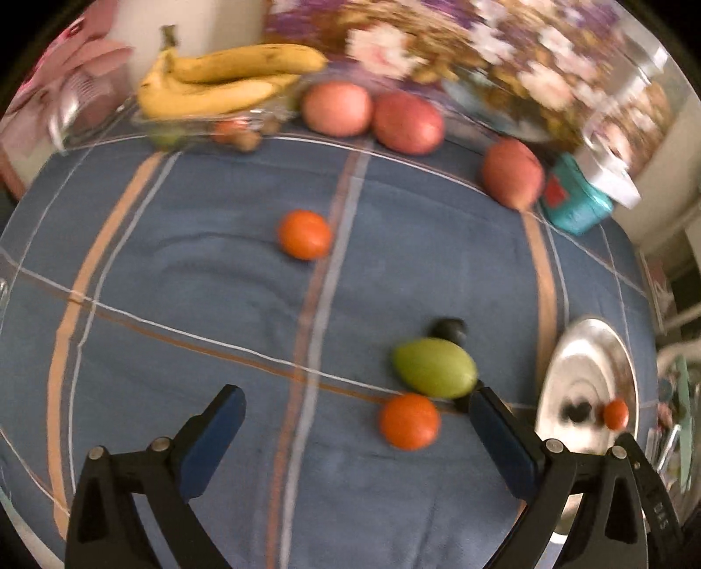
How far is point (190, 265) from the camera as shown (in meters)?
0.179

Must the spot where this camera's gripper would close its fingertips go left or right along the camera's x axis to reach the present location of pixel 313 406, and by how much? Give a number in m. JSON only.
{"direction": "left", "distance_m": 0.026}

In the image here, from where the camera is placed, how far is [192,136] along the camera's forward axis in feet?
0.663

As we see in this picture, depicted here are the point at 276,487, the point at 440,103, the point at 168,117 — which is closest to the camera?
the point at 276,487

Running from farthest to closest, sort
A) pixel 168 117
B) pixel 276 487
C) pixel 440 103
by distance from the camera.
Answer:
pixel 440 103
pixel 168 117
pixel 276 487

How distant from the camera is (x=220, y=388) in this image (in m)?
0.156

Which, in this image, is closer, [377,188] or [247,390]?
[247,390]

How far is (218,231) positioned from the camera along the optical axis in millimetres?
192

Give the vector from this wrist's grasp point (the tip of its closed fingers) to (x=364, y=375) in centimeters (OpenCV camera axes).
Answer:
(0.7, 1.1, 4.6)

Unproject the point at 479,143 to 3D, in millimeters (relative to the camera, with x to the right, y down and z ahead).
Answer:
(169, -221, 286)

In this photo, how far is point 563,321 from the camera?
8.53 inches

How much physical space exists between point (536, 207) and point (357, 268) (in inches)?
10.80

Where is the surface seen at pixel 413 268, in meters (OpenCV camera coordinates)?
(0.047, -0.030, 0.209)

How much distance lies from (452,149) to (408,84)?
0.339 ft

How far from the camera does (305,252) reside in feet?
0.604

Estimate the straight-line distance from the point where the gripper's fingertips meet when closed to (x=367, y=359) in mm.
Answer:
51

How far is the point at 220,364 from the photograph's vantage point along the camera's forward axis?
6.33 inches

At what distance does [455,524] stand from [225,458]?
17.6 centimetres

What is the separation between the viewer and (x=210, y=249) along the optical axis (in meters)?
0.186

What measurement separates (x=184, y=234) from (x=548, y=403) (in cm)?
35.6

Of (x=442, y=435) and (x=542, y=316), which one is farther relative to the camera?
(x=542, y=316)

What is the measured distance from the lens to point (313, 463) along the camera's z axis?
151 mm

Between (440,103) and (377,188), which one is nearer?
(377,188)

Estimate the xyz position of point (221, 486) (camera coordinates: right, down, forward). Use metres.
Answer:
(-0.088, 0.119, 0.132)

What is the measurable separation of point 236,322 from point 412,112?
255mm

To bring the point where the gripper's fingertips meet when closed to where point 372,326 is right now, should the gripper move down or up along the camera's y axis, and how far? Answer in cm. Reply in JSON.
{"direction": "up", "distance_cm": 2.1}

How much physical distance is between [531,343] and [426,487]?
15.3cm
